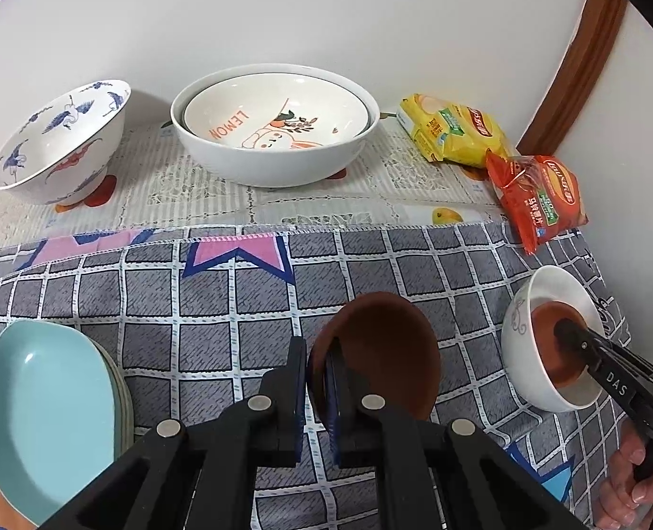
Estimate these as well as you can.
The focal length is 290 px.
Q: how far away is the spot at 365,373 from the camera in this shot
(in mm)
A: 124
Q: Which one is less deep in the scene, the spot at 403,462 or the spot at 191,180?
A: spot at 403,462
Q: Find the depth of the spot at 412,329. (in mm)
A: 128
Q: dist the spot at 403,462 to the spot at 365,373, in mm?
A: 72
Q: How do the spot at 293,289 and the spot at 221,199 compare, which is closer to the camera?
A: spot at 293,289
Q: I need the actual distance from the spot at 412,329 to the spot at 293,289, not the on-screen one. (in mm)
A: 102
